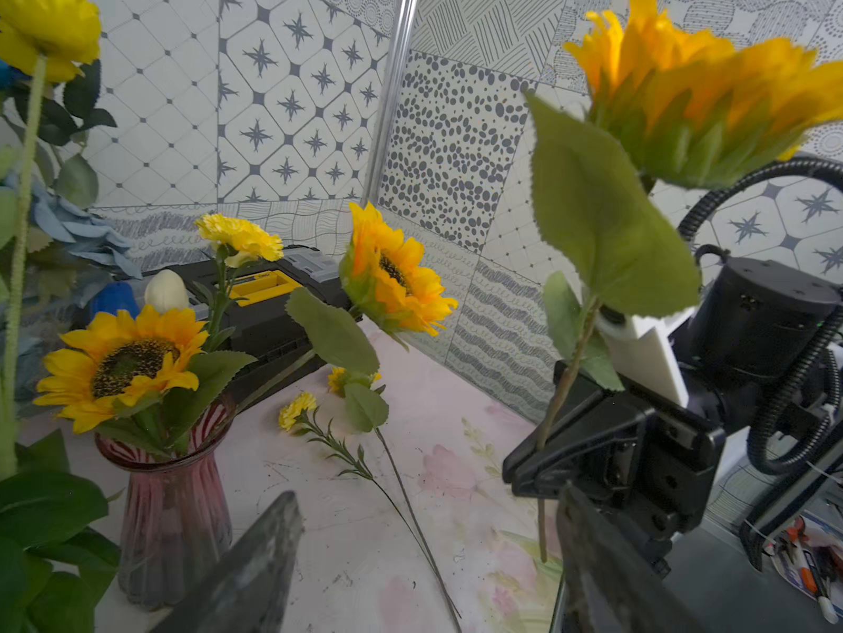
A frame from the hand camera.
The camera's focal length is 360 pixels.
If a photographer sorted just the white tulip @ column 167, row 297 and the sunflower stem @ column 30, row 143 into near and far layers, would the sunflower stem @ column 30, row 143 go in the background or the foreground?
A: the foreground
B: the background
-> A
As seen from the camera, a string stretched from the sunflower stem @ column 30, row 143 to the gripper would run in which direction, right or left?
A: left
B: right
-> B
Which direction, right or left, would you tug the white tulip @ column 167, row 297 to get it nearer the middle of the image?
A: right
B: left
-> A
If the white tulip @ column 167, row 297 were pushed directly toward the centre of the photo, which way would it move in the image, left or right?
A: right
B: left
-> A
